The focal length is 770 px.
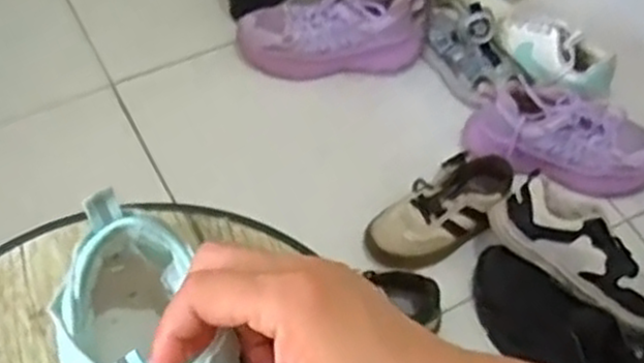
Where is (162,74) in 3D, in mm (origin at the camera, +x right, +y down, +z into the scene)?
(-225, -150, 1092)

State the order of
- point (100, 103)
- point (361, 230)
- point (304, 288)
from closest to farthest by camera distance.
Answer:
point (304, 288), point (361, 230), point (100, 103)

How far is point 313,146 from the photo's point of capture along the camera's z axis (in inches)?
41.33

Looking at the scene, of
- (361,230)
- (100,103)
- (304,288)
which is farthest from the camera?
(100,103)

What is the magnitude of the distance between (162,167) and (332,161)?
22.4 centimetres

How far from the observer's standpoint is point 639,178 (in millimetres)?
1011

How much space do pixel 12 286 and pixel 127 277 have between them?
8.6 centimetres

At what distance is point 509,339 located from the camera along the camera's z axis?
85.8cm

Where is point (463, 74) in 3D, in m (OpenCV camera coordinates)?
(0.199, -0.149, 1.095)

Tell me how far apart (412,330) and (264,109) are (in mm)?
795

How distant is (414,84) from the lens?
109.1cm

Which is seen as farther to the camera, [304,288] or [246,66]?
[246,66]

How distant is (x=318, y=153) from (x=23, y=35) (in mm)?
469

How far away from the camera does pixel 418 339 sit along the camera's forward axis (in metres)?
0.293

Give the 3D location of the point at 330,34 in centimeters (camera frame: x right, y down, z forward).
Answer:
(1.1, -20.1, 106.8)

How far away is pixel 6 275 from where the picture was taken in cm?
43.8

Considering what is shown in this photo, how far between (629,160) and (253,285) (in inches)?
32.61

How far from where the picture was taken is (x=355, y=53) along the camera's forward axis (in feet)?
3.513

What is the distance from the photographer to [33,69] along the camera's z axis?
1.089m

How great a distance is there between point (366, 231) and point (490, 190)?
6.73 inches

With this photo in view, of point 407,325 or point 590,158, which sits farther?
point 590,158

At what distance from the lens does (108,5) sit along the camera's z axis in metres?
1.162

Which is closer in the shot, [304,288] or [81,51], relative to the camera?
[304,288]
